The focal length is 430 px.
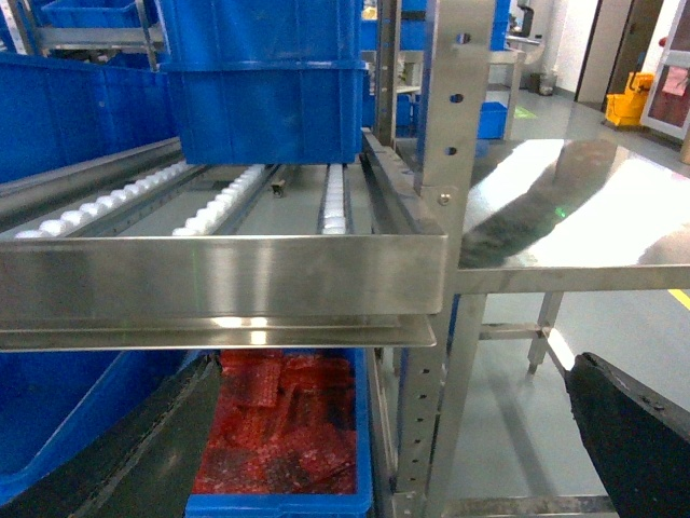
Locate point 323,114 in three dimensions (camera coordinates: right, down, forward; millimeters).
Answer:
(-50, -264, 746)

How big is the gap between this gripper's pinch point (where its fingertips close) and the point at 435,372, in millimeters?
514

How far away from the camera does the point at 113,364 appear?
840mm

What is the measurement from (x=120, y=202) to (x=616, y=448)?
0.612 meters

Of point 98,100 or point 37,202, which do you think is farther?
point 98,100

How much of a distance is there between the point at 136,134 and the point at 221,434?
2.034 feet

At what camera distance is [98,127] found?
76.3 cm

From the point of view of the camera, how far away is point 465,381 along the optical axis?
663mm

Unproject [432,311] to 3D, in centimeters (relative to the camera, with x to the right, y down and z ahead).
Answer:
(6.5, 3.5, 35.0)

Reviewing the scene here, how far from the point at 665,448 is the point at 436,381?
546 mm

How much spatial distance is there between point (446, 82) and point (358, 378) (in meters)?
0.557

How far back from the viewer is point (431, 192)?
1.438ft

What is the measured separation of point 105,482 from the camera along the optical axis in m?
0.062

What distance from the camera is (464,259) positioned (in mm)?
565

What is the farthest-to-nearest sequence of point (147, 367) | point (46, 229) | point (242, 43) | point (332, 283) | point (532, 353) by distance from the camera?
point (532, 353) > point (147, 367) > point (242, 43) > point (46, 229) > point (332, 283)

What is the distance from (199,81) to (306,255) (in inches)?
21.54

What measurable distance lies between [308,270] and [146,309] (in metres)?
0.138

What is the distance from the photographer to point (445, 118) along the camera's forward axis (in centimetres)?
40.1

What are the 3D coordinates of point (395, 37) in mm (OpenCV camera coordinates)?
(93, -507, 948)

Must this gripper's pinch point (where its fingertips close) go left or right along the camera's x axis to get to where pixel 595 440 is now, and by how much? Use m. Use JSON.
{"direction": "right", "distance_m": 0.042}

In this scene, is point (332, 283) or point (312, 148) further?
point (312, 148)

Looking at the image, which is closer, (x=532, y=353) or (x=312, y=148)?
(x=312, y=148)

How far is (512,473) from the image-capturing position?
115.2 centimetres

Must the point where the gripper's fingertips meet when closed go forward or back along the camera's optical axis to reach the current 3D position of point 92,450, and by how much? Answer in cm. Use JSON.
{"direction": "back", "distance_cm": 3.2}

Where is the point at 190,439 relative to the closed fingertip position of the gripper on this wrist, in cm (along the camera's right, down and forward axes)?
(-4.1, 1.1, -1.7)

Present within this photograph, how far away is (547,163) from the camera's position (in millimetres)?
928

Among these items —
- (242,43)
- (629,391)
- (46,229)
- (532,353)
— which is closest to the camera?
(629,391)
